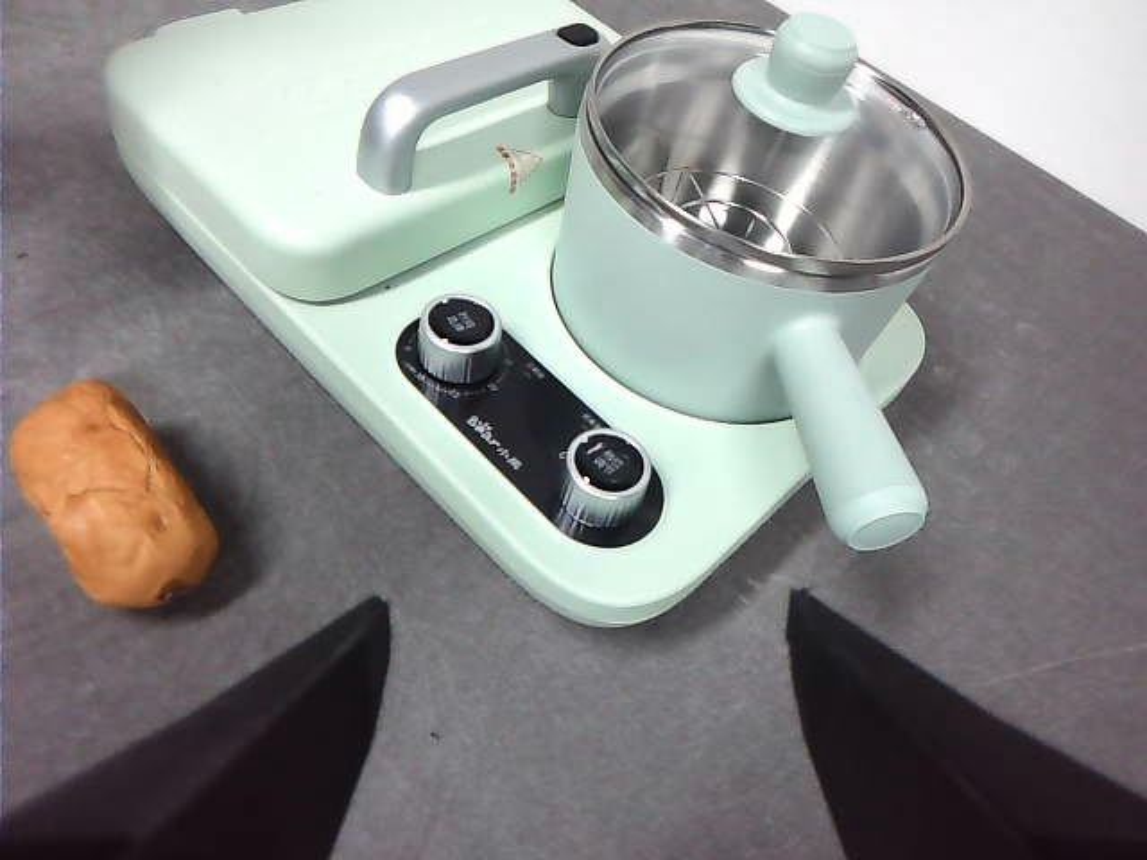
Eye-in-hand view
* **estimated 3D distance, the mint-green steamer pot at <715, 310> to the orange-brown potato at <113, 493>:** 22.5 cm
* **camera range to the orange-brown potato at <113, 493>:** 28.6 cm
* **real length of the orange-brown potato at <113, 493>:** 9.1 cm
